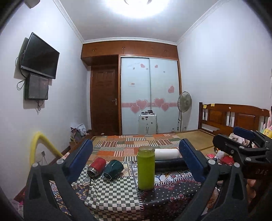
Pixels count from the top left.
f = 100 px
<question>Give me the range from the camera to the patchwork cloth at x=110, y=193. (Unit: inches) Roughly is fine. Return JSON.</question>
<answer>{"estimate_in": 11}</answer>
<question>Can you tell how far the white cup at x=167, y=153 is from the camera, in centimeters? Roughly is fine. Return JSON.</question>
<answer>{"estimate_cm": 49}</answer>
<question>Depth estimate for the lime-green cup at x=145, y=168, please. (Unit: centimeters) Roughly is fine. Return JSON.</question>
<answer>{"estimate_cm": 31}</answer>
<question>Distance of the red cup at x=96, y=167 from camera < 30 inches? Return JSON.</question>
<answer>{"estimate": true}</answer>
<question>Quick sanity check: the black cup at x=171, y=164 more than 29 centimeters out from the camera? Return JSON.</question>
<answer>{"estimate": true}</answer>
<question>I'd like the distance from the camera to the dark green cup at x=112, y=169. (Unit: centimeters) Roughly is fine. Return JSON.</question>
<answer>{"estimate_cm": 39}</answer>
